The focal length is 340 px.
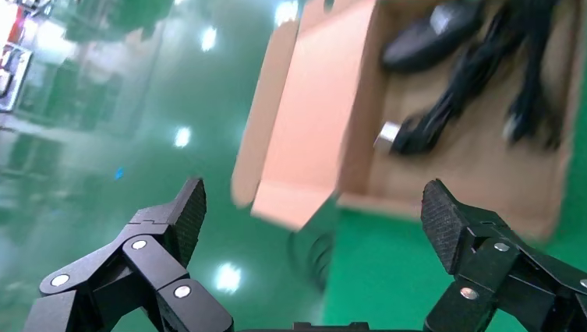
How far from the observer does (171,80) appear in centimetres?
215.0

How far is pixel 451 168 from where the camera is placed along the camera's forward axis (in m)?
0.35

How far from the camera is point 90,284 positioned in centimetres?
9.2

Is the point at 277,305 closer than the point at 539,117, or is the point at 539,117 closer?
the point at 539,117

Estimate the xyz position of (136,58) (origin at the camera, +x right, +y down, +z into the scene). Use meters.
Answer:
(-1.176, -0.810, 2.543)

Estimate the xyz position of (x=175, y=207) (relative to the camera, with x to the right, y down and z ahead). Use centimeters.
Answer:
(-4.5, 1.6, 12.7)

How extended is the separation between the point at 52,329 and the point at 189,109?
198.9cm

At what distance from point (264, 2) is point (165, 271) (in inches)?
75.05

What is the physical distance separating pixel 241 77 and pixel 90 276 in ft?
5.67

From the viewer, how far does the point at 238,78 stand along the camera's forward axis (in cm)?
175.4

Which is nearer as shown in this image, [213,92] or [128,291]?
[128,291]

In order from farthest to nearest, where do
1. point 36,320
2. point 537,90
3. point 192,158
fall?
point 192,158 → point 537,90 → point 36,320

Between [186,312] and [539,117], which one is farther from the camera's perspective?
[539,117]

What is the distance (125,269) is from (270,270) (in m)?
1.28

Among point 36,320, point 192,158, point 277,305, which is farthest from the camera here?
point 192,158

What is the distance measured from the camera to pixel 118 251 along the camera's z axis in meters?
0.10

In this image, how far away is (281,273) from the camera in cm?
129.8

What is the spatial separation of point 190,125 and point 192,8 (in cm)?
85.9

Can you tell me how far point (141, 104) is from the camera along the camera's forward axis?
2.31m

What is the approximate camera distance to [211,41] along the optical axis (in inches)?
78.08

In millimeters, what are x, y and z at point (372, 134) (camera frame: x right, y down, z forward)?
(93, -37, 403)

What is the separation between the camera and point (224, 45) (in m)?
1.90

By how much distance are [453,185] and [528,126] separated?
3.29 inches
